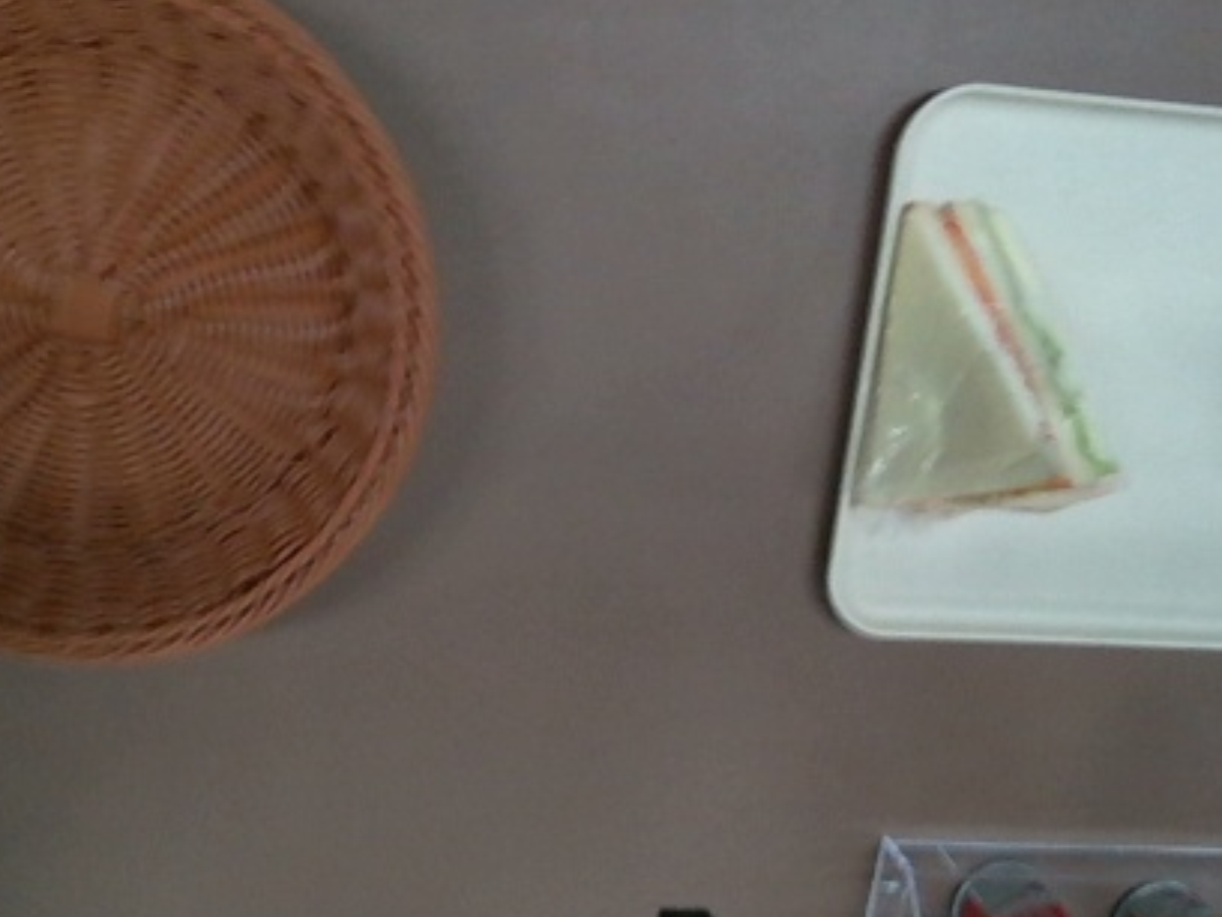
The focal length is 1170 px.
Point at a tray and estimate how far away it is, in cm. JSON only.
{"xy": [1202, 543], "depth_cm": 59.5}
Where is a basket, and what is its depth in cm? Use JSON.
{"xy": [55, 295], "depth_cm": 49.8}
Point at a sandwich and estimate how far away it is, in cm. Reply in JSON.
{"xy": [977, 361], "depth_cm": 49.1}
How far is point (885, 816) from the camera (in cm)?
62.3
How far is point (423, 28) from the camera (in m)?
0.496
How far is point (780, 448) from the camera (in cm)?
56.3
